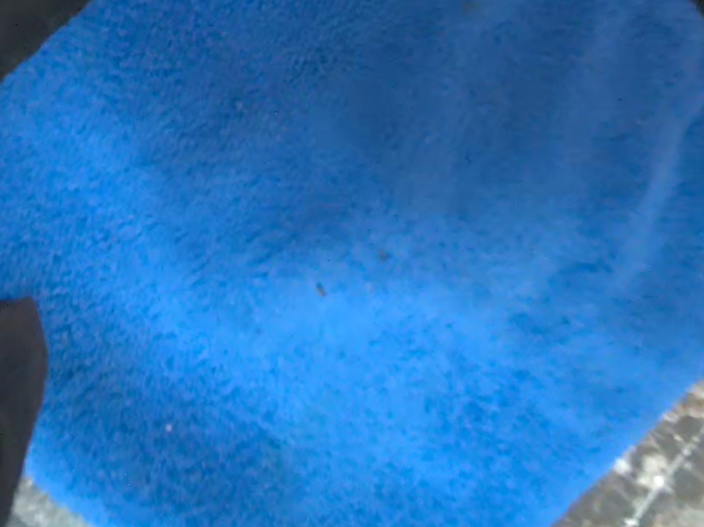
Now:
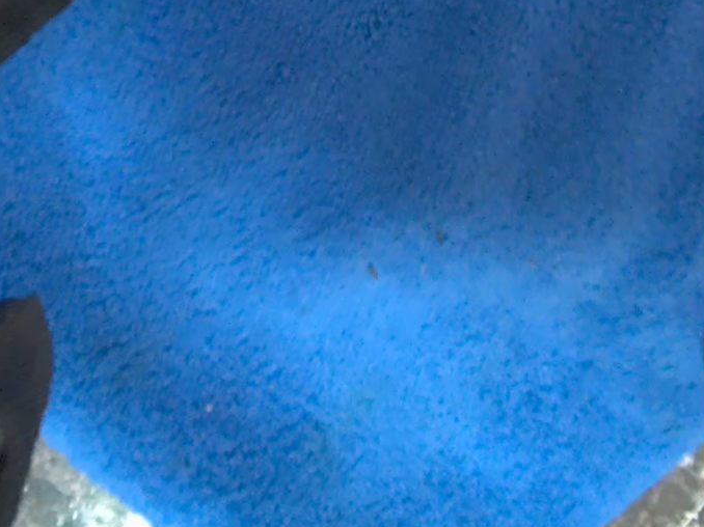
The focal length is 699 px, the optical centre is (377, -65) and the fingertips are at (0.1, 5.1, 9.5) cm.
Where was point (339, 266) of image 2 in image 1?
[290, 286]
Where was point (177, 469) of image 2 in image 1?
[138, 487]
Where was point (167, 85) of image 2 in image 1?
[129, 121]
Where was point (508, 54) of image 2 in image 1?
[440, 85]
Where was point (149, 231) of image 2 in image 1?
[112, 259]
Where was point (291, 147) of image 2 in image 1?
[244, 176]
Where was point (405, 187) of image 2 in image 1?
[349, 210]
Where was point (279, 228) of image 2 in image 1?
[234, 252]
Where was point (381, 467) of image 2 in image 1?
[334, 480]
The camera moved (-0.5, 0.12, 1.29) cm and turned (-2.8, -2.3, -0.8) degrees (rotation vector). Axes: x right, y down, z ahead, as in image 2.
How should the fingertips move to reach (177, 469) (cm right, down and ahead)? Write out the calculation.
Match in image 1: (138, 487)
Lens distortion: small
Without the rotation = (138, 487) rotated by (2.8, 2.3, 0.8) degrees = (170, 424)
Parallax in y = 424 - 469 = -45 px
Pixels from centre = 424 - (-65) = 489 px
Depth = (focal length * move down - pixels from centre * move ahead) / parallax = (699 * 0.12 - 489 * 1.29) / (-45) = (83.88 - 630.81) / (-45) = -546.93 / (-45) = 12.2 cm
Right of the camera: about -3.5 cm
Down from the camera: about 8.7 cm
Offset = (right, down, depth) - fingertips = (-3.5, 8.7, 12.2) - (0.1, 5.1, 9.5) = (-3.6, 3.6, 2.7) cm
Between the fingers? no
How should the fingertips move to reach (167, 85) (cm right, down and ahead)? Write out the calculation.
Match in image 1: (129, 121)
Lens distortion: small
Without the rotation = (129, 121) rotated by (2.8, 2.3, 0.8) degrees = (161, 79)
Parallax in x = 161 - 167 = -6 px, too small to triangulate
Estimated depth: about 11.2 cm
Right of the camera: about -3.4 cm
Down from the camera: about 2.2 cm
Offset = (right, down, depth) - fingertips = (-3.4, 2.2, 11.2) - (0.1, 5.1, 9.5) = (-3.5, -2.9, 1.7) cm
Between the fingers? no
